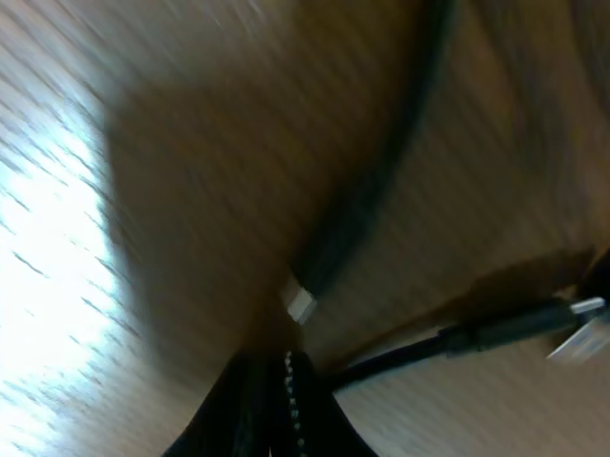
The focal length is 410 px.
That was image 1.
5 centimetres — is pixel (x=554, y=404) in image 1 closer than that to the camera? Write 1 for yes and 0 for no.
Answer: 0
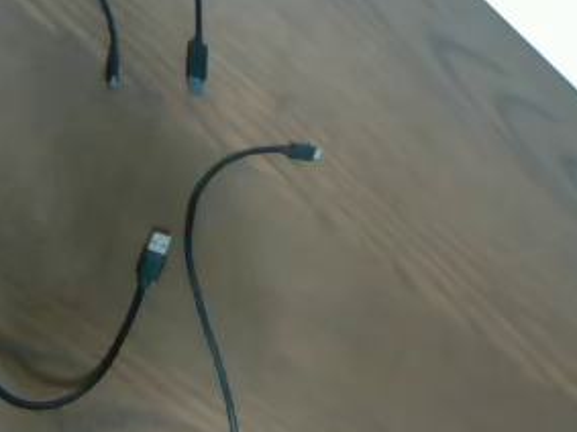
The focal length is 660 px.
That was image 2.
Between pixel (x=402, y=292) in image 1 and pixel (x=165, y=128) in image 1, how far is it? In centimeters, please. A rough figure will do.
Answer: 6 centimetres
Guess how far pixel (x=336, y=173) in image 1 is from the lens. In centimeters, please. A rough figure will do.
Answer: 8 centimetres
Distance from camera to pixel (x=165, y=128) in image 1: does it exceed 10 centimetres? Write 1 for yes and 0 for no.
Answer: 0
